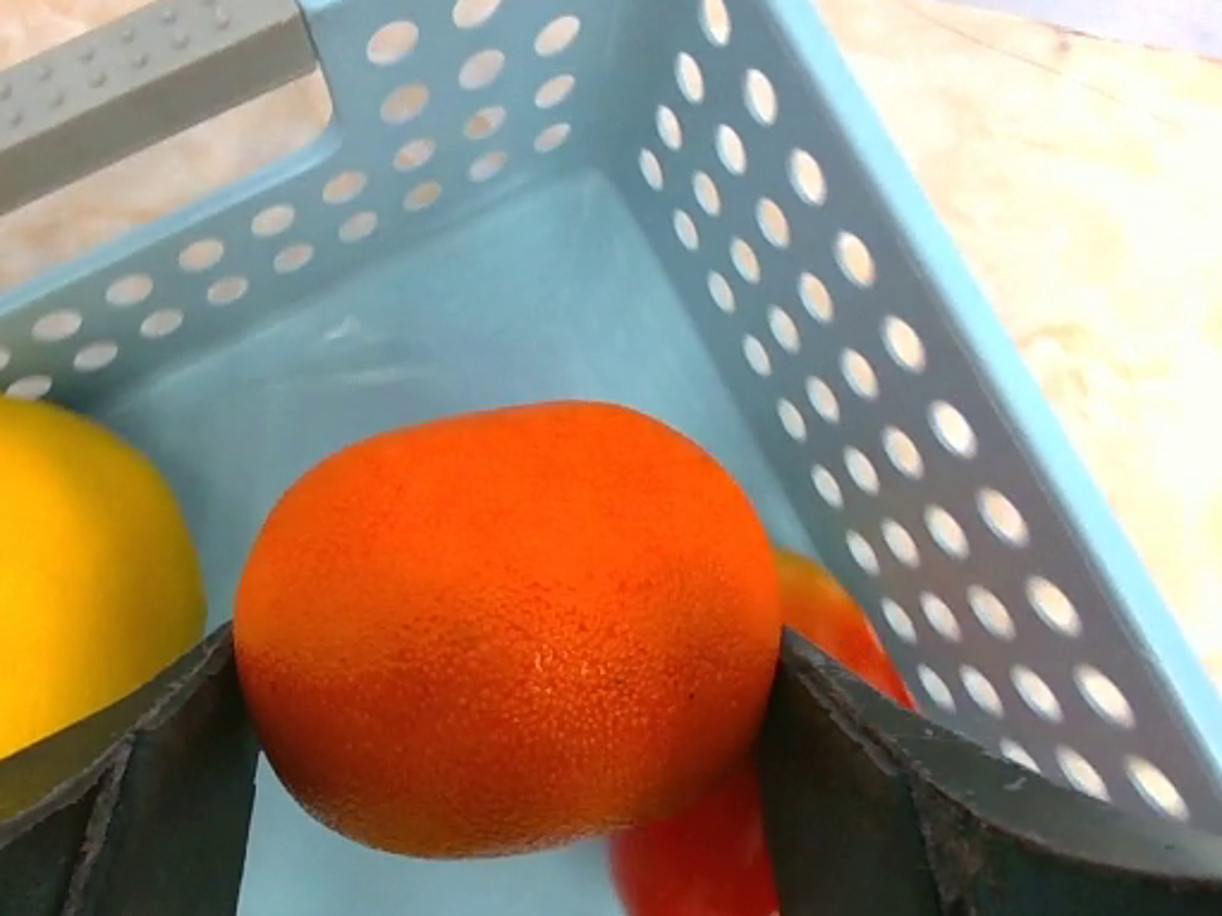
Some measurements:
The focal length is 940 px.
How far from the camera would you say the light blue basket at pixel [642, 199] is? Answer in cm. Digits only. 19.3
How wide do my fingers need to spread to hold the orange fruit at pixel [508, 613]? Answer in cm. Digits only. 6.8
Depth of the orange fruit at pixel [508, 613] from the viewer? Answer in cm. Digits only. 10.5
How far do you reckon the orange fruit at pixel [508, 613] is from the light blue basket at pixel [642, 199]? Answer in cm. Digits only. 12.0
